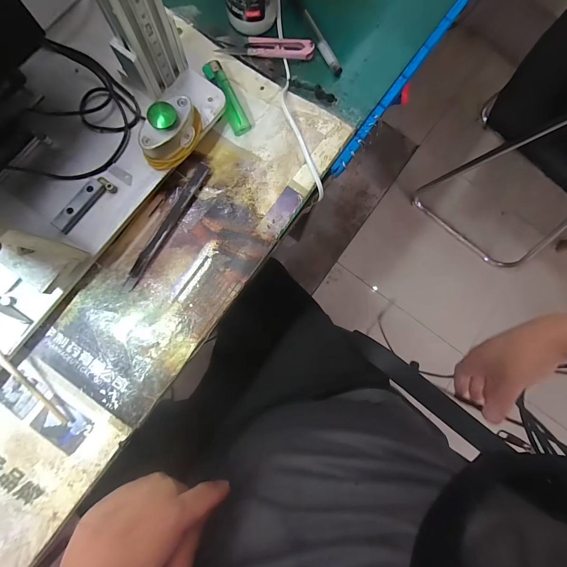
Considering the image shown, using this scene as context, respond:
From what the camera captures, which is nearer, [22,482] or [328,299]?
[22,482]

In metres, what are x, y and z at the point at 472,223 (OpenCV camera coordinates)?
(0.809, -0.255, 1.171)

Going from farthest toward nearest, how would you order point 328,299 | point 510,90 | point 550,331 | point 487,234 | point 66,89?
point 487,234
point 328,299
point 510,90
point 550,331
point 66,89

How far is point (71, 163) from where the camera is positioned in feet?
0.818

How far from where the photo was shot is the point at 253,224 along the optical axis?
10.46 inches

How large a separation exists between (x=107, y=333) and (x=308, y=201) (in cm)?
22.4

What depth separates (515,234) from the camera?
111.7 cm

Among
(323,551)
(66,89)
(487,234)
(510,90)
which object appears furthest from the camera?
(487,234)

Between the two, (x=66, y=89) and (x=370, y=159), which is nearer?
(x=66, y=89)

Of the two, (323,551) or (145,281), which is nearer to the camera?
(323,551)

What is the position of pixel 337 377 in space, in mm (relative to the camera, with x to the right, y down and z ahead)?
(87, 152, 442)

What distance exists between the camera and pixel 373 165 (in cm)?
106.5

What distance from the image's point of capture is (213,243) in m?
0.265

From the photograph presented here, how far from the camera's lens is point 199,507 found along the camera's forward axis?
0.632ft

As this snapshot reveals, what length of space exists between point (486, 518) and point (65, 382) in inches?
13.29

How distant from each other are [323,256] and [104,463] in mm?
880

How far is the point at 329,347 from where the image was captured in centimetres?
45.6

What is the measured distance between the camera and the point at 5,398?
23.6 cm

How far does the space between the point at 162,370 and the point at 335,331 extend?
0.291 metres

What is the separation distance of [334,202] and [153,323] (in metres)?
0.950

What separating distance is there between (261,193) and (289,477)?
265 mm

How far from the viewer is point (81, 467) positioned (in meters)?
0.234

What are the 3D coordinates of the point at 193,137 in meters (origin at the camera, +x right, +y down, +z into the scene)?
(-0.082, -0.132, 0.247)
